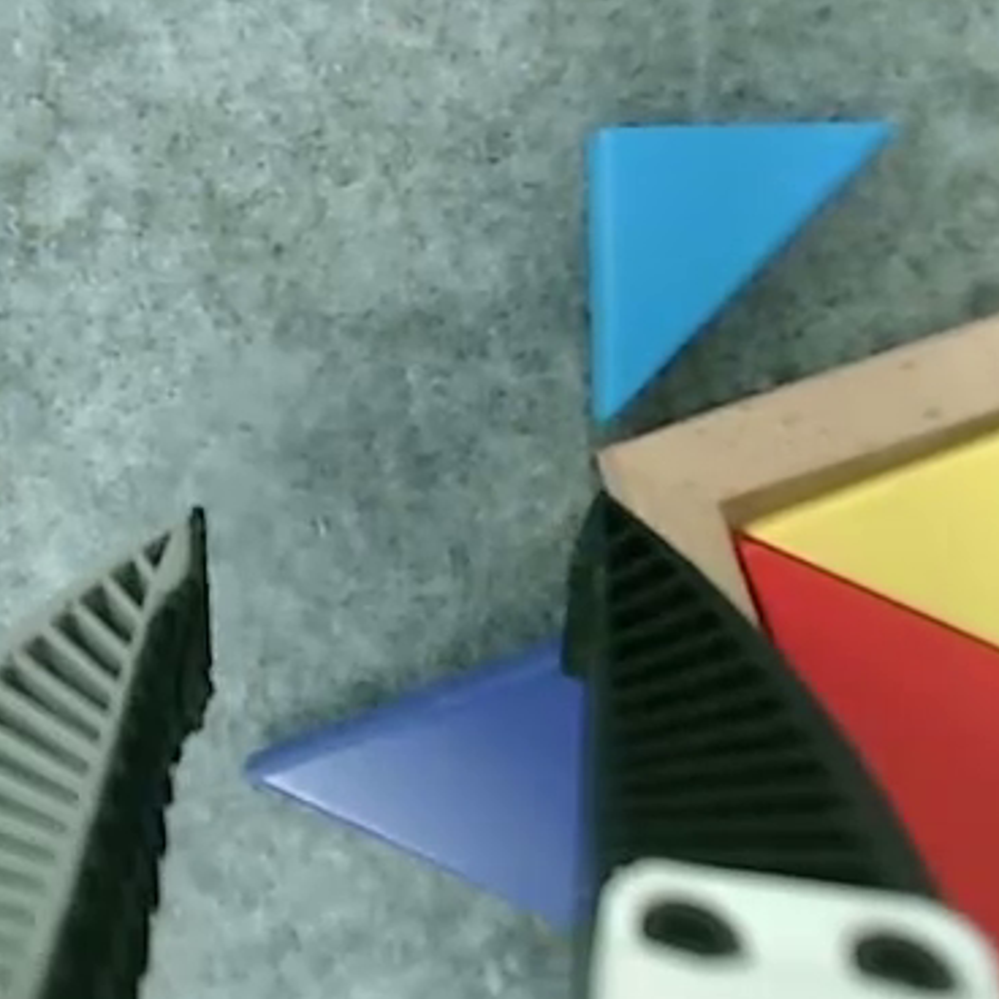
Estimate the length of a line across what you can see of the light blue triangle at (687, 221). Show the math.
Real size ≈ 2.5 cm
Endpoints: (596, 133), (748, 280)
Size in the image = sqrt((748 - 596)^2 + (280 - 133)^2) = 211 px
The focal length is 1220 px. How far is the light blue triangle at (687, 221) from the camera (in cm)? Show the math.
Depth = focal length * real size / size in the image = 1220 * 2.5 / 211 = 14.5 cm
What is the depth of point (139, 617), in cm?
11.0
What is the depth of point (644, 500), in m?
0.143
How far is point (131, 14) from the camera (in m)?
0.163
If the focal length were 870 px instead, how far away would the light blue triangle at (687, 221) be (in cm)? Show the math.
Depth = focal length * real size / size in the image = 870 * 2.5 / 211 = 10.3 cm
